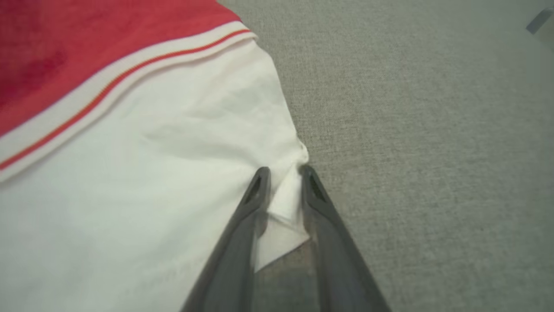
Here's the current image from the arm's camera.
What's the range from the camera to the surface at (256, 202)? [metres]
0.074 m
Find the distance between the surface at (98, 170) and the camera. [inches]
3.2 in
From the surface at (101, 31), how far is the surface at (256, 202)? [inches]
4.6 in
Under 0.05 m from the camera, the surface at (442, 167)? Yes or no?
no
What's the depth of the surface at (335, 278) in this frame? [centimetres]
5.5 cm
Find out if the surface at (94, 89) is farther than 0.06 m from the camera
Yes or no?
yes
